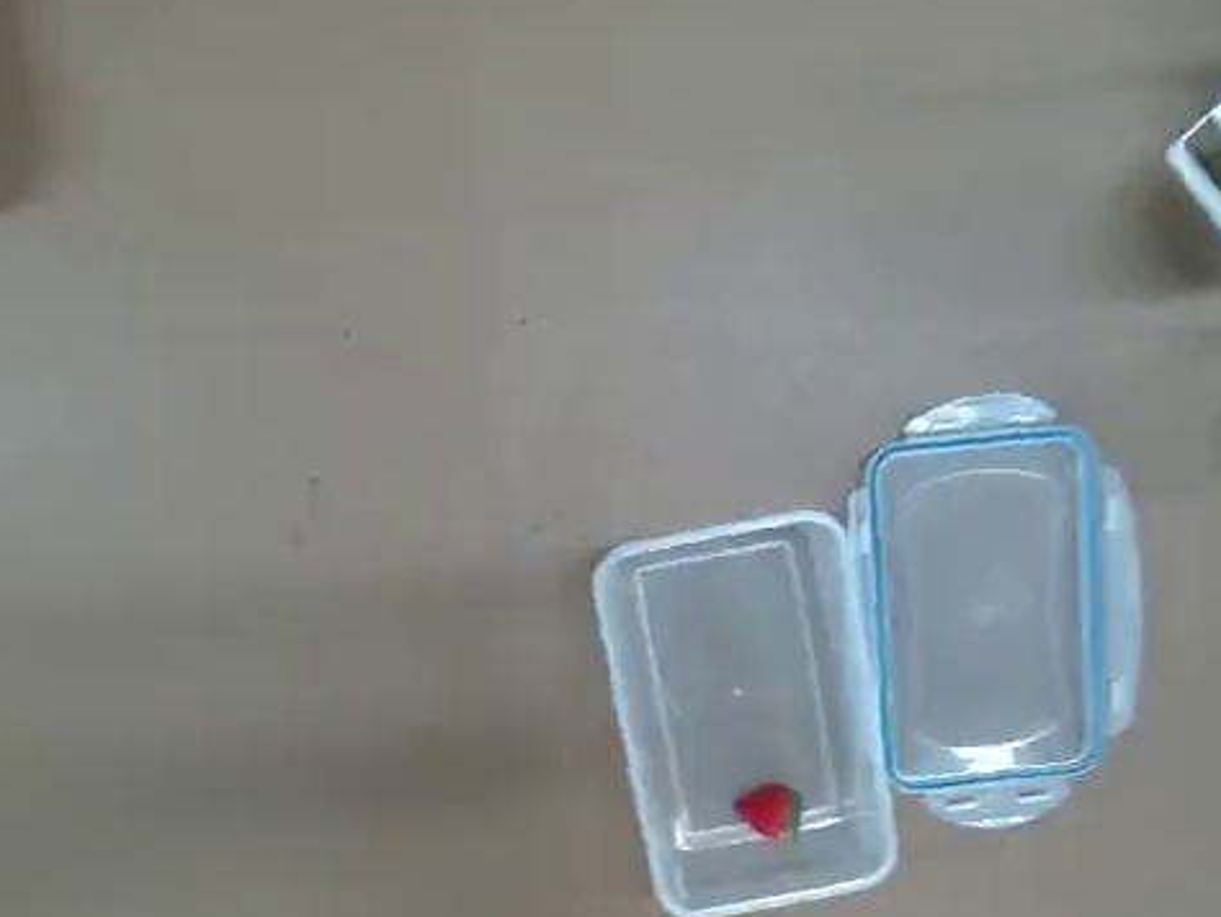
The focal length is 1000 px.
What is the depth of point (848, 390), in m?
0.55
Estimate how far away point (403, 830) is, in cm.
58.5
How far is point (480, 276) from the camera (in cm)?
53.6
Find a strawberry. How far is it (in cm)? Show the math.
Location: (774, 812)
Endpoints: (735, 812), (799, 812)
Size in the image = 799 - 735 = 64 px
Physical size ~ 3.7 cm
Depth = focal length * physical size / size in the image = 1000 * 3.7 / 64 = 57.8 cm
